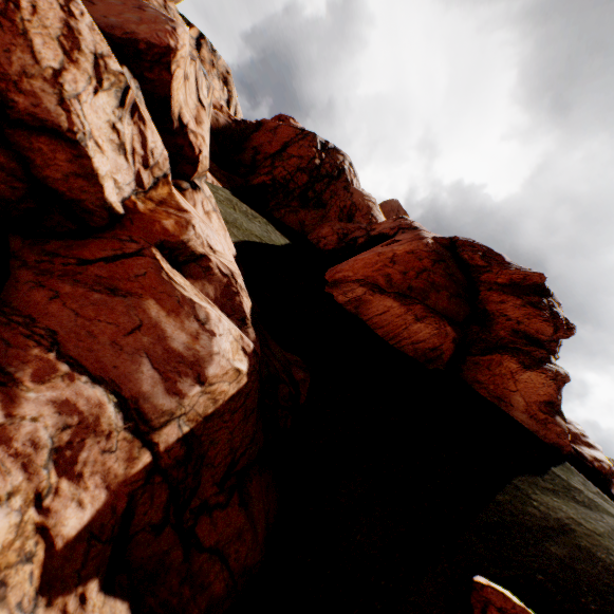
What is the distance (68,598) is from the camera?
4669 mm

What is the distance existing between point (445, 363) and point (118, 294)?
49.2ft

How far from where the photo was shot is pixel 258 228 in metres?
23.0

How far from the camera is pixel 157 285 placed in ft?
26.5

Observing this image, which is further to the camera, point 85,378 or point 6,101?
point 6,101

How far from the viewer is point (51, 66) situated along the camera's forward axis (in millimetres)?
7279

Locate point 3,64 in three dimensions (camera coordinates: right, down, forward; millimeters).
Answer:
(-6127, -4877, 6722)

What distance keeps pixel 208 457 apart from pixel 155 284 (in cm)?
419

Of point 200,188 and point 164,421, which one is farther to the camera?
point 200,188

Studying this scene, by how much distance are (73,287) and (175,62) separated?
312 inches

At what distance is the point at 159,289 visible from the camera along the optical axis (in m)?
8.03

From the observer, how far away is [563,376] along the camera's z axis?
15.2 metres

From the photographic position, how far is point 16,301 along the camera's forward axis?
266 inches

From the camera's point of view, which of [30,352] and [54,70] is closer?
[30,352]

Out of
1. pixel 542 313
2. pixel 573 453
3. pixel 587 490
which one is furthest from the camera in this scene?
pixel 542 313

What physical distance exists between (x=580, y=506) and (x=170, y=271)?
14.8 metres

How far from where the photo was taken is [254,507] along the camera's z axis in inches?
323

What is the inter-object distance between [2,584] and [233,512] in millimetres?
4246

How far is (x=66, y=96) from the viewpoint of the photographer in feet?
24.8

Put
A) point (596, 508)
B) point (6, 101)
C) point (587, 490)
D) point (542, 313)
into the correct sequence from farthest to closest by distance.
point (542, 313), point (587, 490), point (596, 508), point (6, 101)

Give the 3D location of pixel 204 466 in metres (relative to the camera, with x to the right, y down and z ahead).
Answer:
(-2.27, 3.52, 7.34)

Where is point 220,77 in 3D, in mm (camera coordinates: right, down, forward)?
(-14745, -38722, 57338)

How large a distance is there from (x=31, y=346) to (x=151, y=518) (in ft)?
12.8
